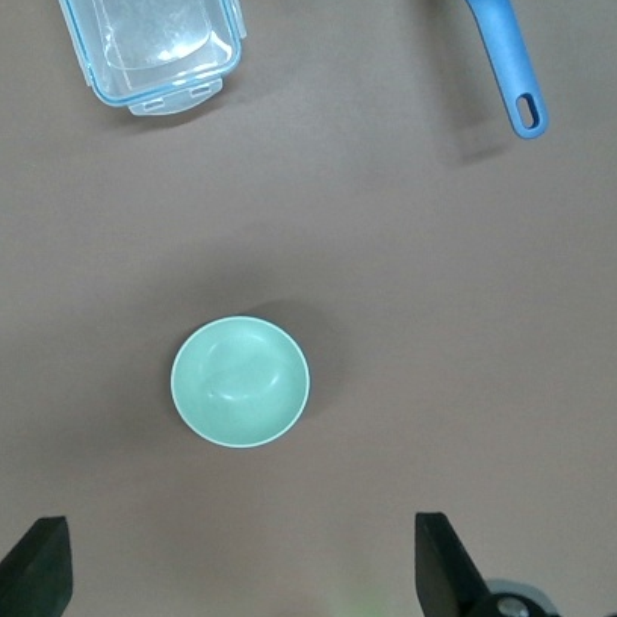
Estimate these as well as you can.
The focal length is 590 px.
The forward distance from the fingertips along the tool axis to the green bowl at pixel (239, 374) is 44.5 centimetres.
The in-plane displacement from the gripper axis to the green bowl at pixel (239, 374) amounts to 2.9 centimetres to the left and 5.7 centimetres down.
